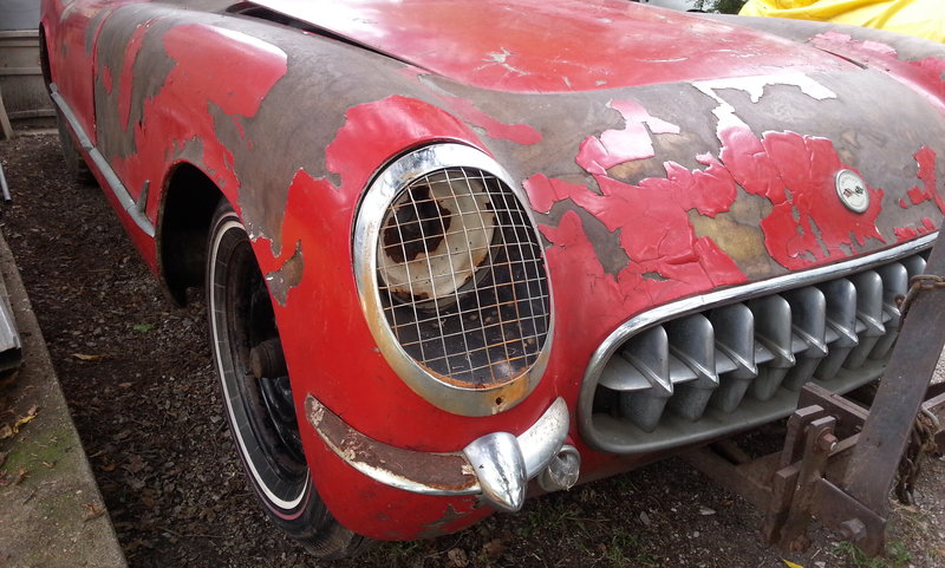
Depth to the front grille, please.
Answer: about 121 centimetres
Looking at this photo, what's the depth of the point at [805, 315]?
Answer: about 129 centimetres
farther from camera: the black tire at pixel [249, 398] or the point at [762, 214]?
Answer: the black tire at pixel [249, 398]
